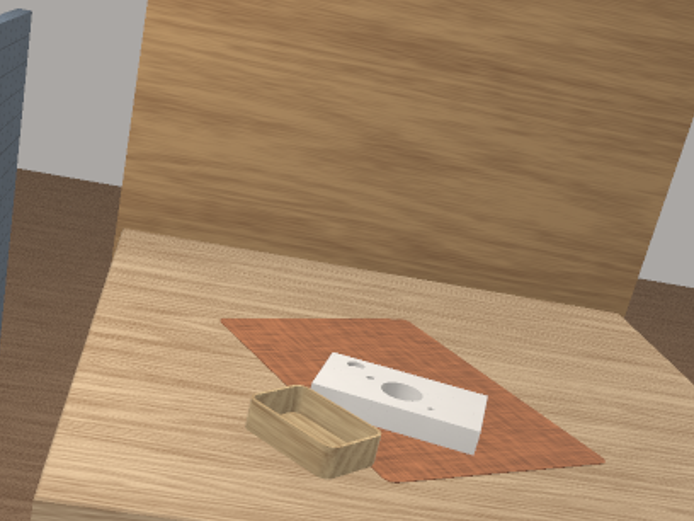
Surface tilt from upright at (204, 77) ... 0 deg
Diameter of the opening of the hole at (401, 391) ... 2 inches
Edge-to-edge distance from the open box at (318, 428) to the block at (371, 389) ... 1 inch
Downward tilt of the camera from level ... 15 deg
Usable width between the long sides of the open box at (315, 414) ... 3 inches
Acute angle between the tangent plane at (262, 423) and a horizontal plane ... 90 deg
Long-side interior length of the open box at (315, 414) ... 4 inches
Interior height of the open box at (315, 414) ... 1 inch
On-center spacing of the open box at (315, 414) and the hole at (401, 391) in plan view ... 6 inches
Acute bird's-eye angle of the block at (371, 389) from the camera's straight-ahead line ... 82 deg
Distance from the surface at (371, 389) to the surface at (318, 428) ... 3 inches
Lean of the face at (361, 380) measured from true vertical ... 89 deg
